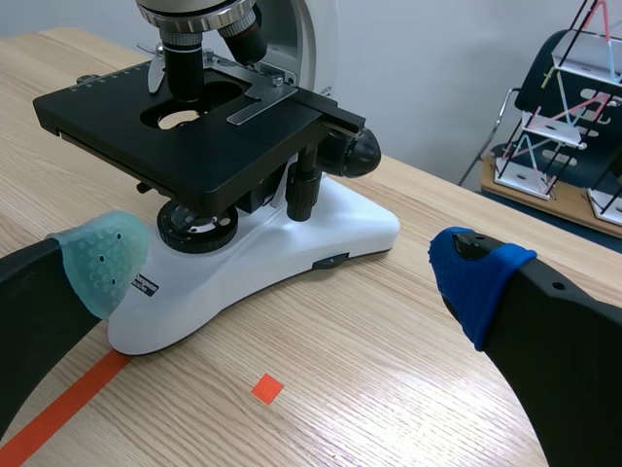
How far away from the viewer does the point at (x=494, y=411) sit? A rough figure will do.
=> 32 cm
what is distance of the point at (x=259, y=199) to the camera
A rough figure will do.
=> 35 cm
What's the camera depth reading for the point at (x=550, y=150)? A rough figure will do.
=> 116 cm
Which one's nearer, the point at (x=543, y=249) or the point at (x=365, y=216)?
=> the point at (x=365, y=216)
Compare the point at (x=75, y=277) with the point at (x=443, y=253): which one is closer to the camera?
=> the point at (x=75, y=277)
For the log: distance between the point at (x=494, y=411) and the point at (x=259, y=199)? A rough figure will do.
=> 28 cm
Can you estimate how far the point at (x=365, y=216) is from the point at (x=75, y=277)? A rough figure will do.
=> 33 cm
